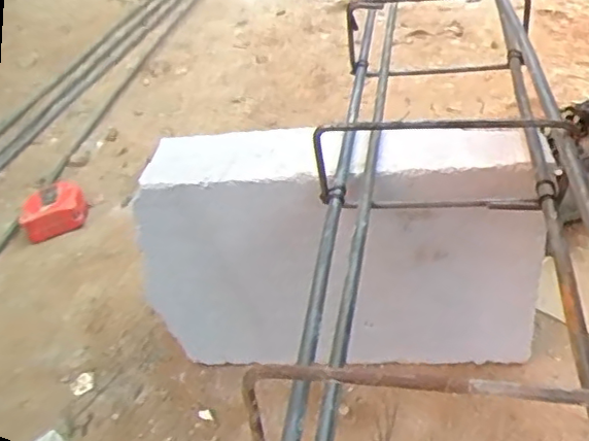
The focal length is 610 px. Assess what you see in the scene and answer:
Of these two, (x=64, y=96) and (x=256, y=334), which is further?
(x=64, y=96)

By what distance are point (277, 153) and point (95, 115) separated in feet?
2.305

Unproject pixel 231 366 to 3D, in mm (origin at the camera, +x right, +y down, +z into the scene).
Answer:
(-59, 135, 566)

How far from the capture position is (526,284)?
469 millimetres

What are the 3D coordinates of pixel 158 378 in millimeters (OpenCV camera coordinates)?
(-128, 148, 570)

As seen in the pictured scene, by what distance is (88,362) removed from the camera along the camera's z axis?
602mm

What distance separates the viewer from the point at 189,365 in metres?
0.571

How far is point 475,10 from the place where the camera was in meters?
1.164

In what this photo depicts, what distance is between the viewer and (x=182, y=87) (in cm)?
107.3

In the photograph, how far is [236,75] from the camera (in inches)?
42.64

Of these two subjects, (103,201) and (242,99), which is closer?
(103,201)

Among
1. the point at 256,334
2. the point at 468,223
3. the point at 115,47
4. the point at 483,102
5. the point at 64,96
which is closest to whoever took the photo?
the point at 468,223

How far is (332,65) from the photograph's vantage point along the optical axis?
110.3cm

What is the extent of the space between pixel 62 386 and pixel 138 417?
0.096 meters

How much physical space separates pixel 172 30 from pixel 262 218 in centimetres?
100.3

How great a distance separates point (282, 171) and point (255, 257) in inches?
3.14

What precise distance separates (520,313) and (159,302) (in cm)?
29.7

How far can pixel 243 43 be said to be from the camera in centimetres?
123.3

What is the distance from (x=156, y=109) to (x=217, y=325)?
0.613m

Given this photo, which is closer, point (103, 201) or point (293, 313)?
point (293, 313)

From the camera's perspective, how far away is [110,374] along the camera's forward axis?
1.923 feet

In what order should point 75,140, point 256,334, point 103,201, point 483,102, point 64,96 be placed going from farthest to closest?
point 64,96, point 75,140, point 483,102, point 103,201, point 256,334

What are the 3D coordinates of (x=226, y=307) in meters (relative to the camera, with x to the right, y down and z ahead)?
(-0.058, 0.074, 0.519)
